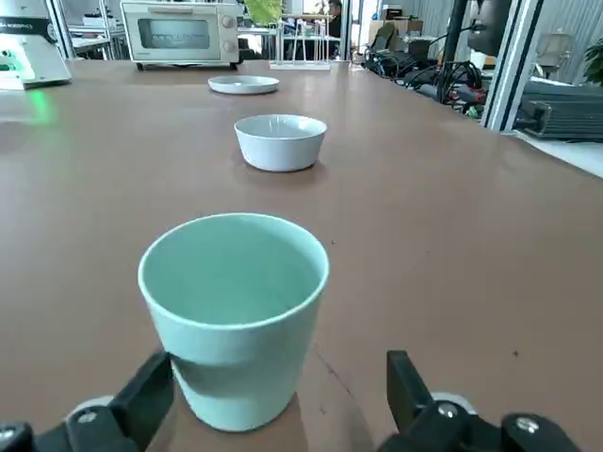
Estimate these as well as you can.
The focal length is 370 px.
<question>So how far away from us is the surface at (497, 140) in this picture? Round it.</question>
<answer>I'd estimate 24 in.</answer>
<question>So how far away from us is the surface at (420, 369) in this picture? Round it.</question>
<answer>I'd estimate 8 in.</answer>
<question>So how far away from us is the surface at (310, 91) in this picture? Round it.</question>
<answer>I'd estimate 38 in.</answer>
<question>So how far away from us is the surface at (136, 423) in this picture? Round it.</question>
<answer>I'd estimate 4 in.</answer>
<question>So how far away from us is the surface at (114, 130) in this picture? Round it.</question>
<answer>I'd estimate 23 in.</answer>
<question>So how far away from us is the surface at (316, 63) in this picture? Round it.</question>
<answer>I'd estimate 58 in.</answer>
